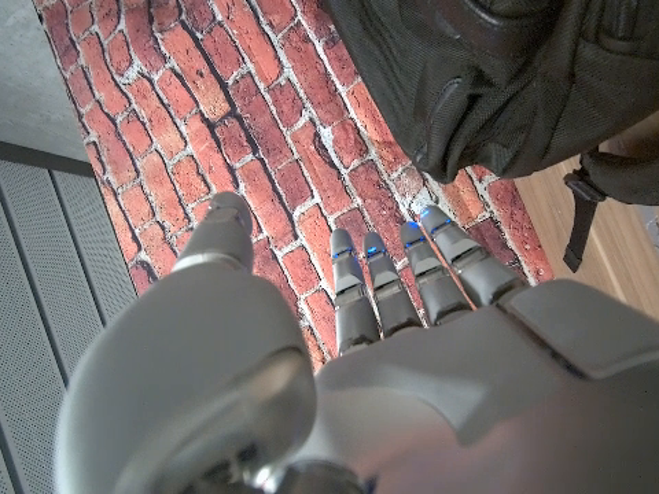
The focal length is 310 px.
- Which is further off, point x=352, y=191 or point x=575, y=24? Answer in a sentence.
- Comparing point x=352, y=191 with point x=575, y=24, the object at greater depth is point x=352, y=191.
- Please report the distance between the lens and point x=372, y=58. (in mm) Answer in a sentence.
- The distance between the lens and point x=372, y=58 is 268 mm.
- Judging from the image, how far is point x=372, y=58 from point x=452, y=91? (in mm) Answer in a sentence.
- Between point x=372, y=58 and point x=452, y=91, the distance is 102 mm.
- Depth of point x=497, y=47 from the viewer? (in mm) Answer in a sentence.
- In camera coordinates, point x=497, y=47 has a depth of 150 mm.
